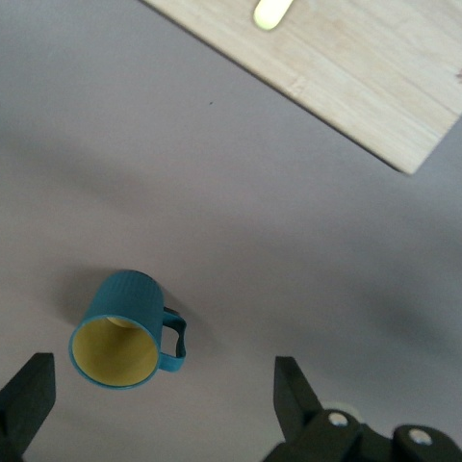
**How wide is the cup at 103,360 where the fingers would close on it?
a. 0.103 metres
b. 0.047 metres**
a.

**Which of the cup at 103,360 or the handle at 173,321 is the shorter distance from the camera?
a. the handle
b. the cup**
b.

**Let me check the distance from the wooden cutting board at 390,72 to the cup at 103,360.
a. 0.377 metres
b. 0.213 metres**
a.

